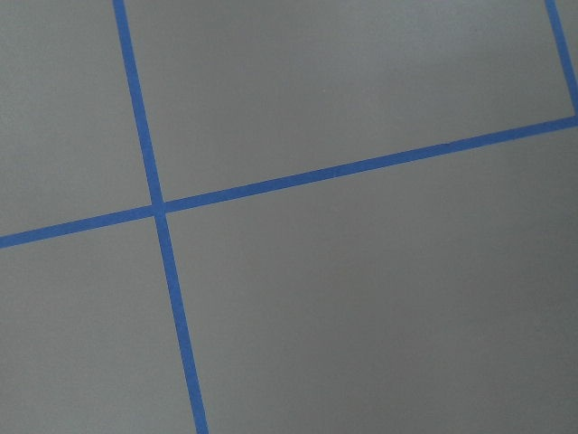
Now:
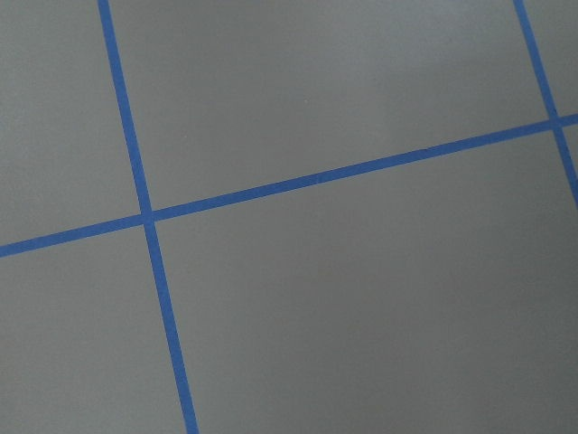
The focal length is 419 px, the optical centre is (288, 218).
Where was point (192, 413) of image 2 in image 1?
[202, 411]
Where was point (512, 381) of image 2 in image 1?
[531, 384]
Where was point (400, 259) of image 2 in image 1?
[419, 257]
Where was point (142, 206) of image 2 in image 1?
[153, 197]
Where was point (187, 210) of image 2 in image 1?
[199, 202]
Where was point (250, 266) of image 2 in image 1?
[264, 261]
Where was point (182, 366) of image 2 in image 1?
[192, 363]
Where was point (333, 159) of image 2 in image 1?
[352, 152]
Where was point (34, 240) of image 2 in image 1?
[41, 230]
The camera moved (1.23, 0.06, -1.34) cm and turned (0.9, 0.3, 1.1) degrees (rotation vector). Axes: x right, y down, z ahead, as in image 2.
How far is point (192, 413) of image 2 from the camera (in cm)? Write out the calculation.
In image 1: (202, 411)
Lens distortion: small
Without the rotation = (202, 411) rotated by (-0.9, -0.3, -1.1) degrees = (203, 421)
Disparity in x = 203 - 192 = 11 px
Pixels from centre = 203 - 288 = -85 px
Depth = (focal length * move right - pixels from centre * move ahead) / disparity = (419 * 1.23 - (-85) * (-1.34)) / 11 = (515.37 - 113.9) / 11 = 401.47 / 11 = 36.5 cm
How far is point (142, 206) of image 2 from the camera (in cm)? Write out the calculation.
In image 1: (153, 197)
Lens distortion: small
Without the rotation = (153, 197) rotated by (-0.9, -0.3, -1.1) degrees = (150, 206)
Disparity in x = 150 - 142 = 8 px, too small to triangulate
Estimated depth ~ 38.6 cm
